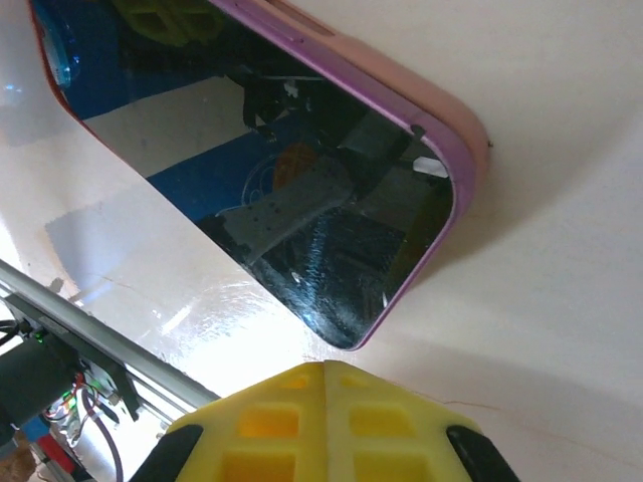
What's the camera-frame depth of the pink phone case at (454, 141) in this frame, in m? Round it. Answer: About 0.07 m.
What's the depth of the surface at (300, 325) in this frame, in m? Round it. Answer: About 0.15 m.
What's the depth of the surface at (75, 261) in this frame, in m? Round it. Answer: About 0.25 m.
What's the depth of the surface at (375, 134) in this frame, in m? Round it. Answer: About 0.08 m.
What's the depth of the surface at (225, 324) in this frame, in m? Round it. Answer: About 0.18 m.
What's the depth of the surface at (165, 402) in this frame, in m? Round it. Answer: About 0.29 m.
